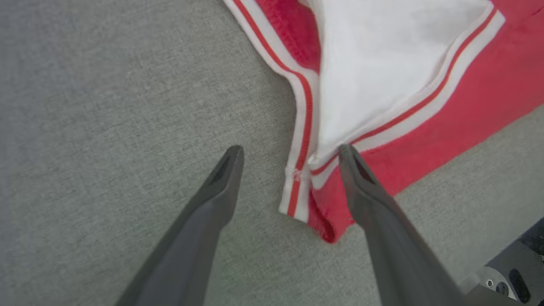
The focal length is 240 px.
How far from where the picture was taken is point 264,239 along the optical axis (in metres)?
0.13

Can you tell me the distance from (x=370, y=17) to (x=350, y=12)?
0.040ft

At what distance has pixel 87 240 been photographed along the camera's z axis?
12.0 centimetres

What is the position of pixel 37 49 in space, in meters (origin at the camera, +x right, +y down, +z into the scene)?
(-0.125, -0.055, 0.122)

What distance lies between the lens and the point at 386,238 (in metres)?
0.07

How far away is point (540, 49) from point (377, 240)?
0.699 ft

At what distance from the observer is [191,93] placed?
12.8 cm

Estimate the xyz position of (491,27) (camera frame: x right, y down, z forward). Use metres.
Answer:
(0.137, -0.078, 0.133)

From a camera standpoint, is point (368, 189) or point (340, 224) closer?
point (368, 189)

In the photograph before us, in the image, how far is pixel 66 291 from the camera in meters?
0.12

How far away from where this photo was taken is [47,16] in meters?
0.12

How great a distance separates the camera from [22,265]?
4.59 inches

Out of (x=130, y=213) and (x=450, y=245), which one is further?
(x=450, y=245)

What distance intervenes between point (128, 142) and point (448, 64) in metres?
0.18

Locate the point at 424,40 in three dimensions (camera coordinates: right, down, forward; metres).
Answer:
(0.092, -0.068, 0.133)

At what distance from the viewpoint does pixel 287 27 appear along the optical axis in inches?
5.23

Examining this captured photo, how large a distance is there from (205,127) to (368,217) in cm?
9.1

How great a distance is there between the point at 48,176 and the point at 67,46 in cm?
6.9

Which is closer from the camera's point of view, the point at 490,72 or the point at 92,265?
the point at 92,265

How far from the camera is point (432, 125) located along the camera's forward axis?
139mm

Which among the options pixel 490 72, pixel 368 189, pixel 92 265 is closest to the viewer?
pixel 368 189

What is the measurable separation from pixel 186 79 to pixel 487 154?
0.20 meters

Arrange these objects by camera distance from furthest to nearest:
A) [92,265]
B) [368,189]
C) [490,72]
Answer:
[490,72]
[92,265]
[368,189]
